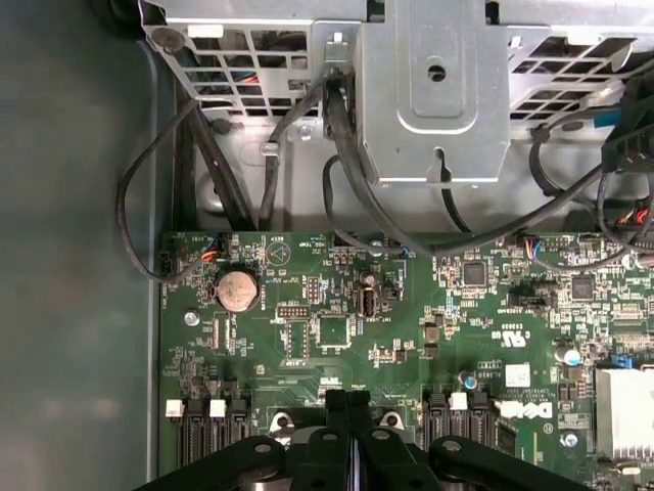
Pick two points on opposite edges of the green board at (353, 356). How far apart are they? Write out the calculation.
Actual span ≈ 22.6 cm
Endpoints: (160, 350), (594, 365)
Span in pixels = sqrt((594 - 160)^2 + (365 - 350)^2) = 434 px
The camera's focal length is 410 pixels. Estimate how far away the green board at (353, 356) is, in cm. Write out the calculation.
Distance = focal length * actual span / span in pixels = 410 * 22.6 / 434 = 21.4 cm
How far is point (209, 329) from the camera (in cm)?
20.7
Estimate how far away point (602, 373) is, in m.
0.205
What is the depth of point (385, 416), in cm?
20.6
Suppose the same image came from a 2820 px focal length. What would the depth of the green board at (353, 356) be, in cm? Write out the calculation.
Distance = focal length * actual span / span in pixels = 2820 * 22.6 / 434 = 146.8 cm
